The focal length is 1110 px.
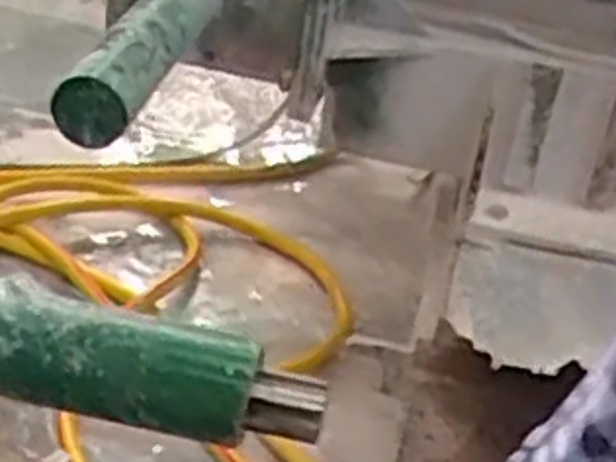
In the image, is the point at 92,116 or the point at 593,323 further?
the point at 593,323

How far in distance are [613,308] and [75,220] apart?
1045 millimetres

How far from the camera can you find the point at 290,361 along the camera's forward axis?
1.999 meters

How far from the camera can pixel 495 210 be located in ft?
5.204

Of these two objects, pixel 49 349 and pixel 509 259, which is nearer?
pixel 49 349

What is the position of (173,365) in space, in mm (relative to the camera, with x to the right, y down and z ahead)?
(-104, 104, 862)

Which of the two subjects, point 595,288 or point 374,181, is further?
point 374,181

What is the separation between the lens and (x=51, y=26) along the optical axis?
8.897 ft

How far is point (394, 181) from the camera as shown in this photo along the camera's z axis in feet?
7.780

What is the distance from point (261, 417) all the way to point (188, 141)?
1.749 meters

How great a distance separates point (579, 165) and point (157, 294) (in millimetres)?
742

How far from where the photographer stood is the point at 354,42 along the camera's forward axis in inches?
58.72

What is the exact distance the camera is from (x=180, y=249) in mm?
2167

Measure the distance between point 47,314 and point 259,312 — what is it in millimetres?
1172

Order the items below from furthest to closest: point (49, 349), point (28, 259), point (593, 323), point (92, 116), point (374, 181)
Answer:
point (374, 181), point (28, 259), point (593, 323), point (92, 116), point (49, 349)

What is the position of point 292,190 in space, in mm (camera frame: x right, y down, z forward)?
(-34, -86, 2379)

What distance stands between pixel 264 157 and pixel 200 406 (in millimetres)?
1805

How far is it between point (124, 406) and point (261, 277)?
3.989 ft

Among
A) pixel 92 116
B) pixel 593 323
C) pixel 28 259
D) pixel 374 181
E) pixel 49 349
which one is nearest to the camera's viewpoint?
pixel 49 349

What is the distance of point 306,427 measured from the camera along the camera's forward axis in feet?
2.873

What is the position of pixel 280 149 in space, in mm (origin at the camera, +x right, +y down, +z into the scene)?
(-66, -194, 2660)

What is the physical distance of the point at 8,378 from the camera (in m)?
0.854

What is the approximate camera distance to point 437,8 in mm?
1489
